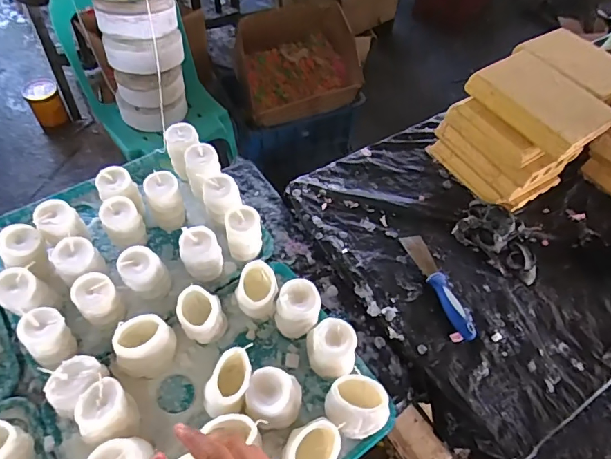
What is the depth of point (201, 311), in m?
0.692
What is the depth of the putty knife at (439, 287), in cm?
78.9
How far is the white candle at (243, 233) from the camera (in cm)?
79.8
